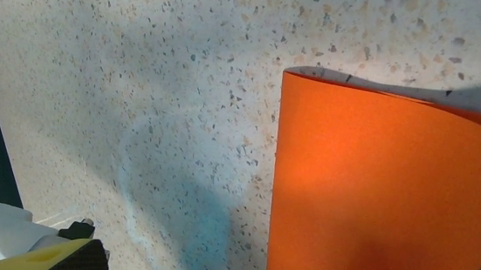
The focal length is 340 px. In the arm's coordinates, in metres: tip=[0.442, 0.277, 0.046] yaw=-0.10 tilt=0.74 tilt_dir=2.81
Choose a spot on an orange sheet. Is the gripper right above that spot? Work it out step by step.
Orange sheet: pixel (401, 192)
Going straight down, the gripper lands at: (324, 213)
Gap right in the picture ≈ 0.024 m
Gap up in the picture ≈ 0.017 m
Picture right, in the arm's axes = (cos(yaw), sin(yaw)) = (cos(-0.10), sin(-0.10)) = (0.995, -0.100)
Picture up, in the arm's axes = (-sin(yaw), cos(yaw)) = (0.100, 0.995)
Move = gap right × picture right + gap up × picture up = 0.024 × (0.995, -0.100) + 0.017 × (0.100, 0.995) = (0.026, 0.015) m
Target = tip + move = (0.442, 0.277) + (0.026, 0.015) = (0.468, 0.292) m
Length of the move = √(0.026² + 0.015²) = 0.030 m
Lined up (within 0.02 m)? 0.030 ≥ 0.02, so no
